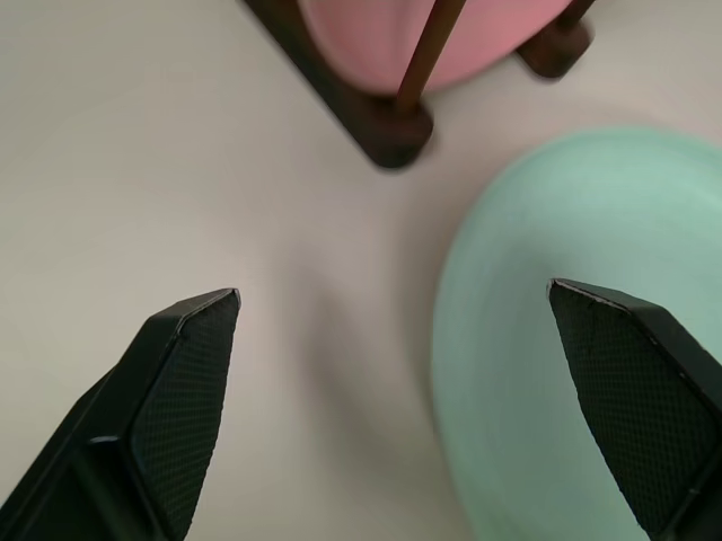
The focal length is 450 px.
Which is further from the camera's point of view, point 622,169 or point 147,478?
point 622,169

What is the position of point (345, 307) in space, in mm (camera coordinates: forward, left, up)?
(159, 3, -13)

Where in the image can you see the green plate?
[564,372]

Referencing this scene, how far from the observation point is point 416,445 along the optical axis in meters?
0.15

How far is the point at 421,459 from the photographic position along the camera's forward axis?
0.474ft

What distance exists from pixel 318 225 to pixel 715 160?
185 millimetres

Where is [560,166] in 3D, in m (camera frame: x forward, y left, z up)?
(0.185, -0.086, 0.043)

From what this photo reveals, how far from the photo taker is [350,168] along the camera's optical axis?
18.0 centimetres

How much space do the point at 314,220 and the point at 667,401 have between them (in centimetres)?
12.7

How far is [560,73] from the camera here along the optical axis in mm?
203

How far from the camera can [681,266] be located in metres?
0.18

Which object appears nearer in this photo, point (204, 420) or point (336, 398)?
point (204, 420)

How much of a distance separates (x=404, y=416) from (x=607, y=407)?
8.0cm

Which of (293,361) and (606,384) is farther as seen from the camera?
(293,361)

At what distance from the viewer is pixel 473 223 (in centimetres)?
17.5

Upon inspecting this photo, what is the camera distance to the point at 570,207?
0.594 feet

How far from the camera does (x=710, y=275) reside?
0.18m

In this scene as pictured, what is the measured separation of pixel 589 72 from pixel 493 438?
18.2cm
